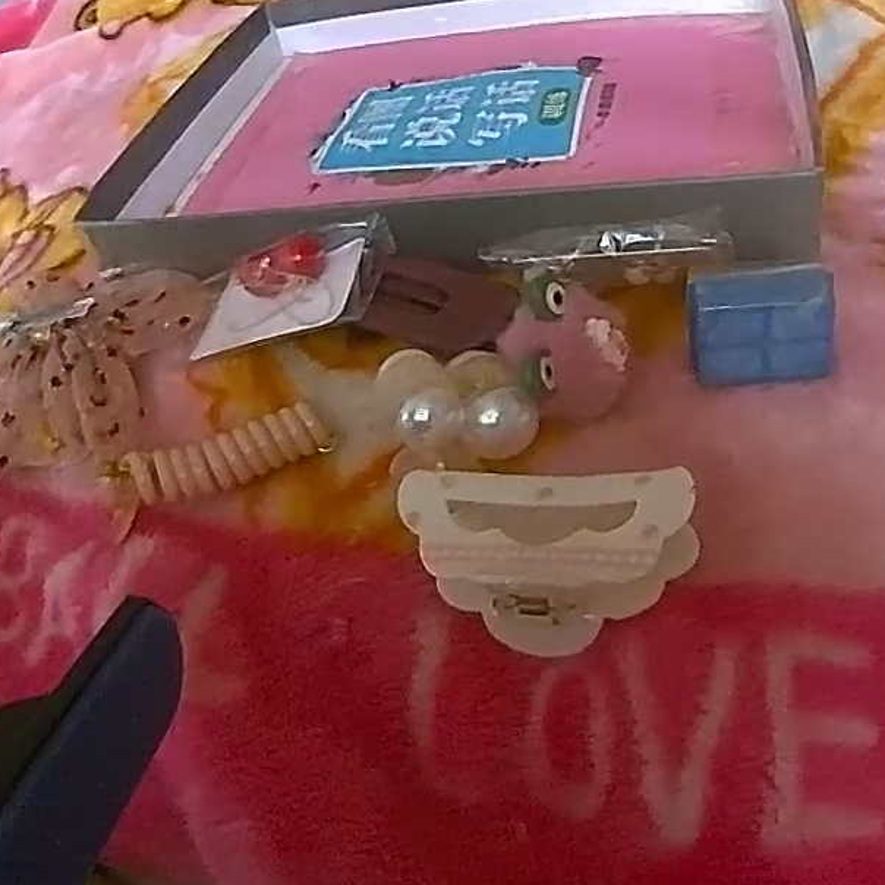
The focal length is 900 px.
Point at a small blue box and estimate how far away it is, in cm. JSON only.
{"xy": [767, 324], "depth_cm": 25.8}
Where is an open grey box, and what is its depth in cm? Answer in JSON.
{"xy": [789, 31], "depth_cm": 38.9}
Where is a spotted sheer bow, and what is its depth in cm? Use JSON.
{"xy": [56, 375], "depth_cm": 27.6}
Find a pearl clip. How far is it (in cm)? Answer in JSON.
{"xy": [459, 419], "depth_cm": 25.3}
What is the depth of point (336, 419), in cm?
28.9
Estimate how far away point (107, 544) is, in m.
0.258
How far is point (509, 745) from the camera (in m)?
0.208
